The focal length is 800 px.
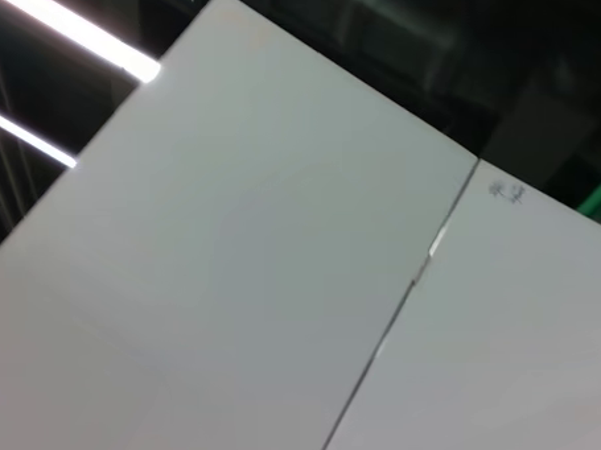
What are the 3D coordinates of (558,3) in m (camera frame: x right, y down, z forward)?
(0.910, -0.785, 2.804)

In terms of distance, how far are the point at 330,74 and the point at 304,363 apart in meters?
0.377

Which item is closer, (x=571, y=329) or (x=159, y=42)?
(x=571, y=329)

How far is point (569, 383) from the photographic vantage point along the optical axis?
3.005ft

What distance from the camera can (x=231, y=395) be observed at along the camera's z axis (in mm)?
840

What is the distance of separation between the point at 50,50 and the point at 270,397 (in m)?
4.200

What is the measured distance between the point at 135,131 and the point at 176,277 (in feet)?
0.600

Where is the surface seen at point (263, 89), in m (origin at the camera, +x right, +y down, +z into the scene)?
(-0.046, -0.169, 0.989)

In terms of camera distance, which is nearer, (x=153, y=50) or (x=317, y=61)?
(x=317, y=61)

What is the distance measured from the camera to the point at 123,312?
85.0 centimetres

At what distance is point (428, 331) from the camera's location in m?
0.910

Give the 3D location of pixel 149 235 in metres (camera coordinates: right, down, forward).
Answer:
(-0.165, 0.012, 0.887)

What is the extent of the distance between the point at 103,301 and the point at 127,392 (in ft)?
0.325

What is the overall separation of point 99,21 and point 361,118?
3.487 m

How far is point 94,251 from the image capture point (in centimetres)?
86.8

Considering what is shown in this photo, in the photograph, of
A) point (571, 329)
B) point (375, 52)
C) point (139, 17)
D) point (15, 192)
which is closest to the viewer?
point (571, 329)

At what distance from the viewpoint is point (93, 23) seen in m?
4.222

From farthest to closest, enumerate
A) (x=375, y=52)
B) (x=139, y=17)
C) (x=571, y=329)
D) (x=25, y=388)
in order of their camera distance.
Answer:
(x=139, y=17) > (x=375, y=52) > (x=571, y=329) > (x=25, y=388)

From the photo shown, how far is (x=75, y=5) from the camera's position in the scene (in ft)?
13.668

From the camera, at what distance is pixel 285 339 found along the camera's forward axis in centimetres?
87.3

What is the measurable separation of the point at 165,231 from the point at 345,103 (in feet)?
0.937

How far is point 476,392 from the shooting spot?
891mm

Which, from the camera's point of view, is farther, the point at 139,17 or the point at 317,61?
the point at 139,17
